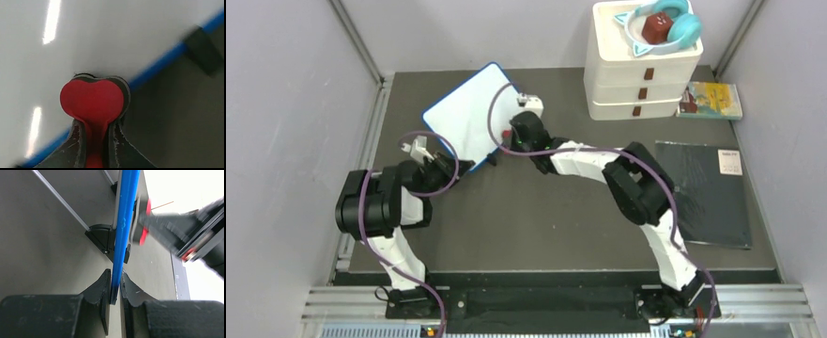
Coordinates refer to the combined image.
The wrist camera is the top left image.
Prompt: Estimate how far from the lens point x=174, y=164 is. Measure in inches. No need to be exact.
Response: roughly 7 in

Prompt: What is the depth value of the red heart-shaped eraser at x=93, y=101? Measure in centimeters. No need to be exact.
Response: roughly 13 cm

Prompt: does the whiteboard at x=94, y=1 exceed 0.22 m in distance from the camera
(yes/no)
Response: no

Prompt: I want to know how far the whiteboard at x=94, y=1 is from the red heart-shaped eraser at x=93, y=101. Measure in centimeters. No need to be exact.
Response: roughly 6 cm

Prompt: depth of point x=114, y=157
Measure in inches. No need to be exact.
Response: roughly 4 in

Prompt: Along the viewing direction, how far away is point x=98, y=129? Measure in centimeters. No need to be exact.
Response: roughly 13 cm

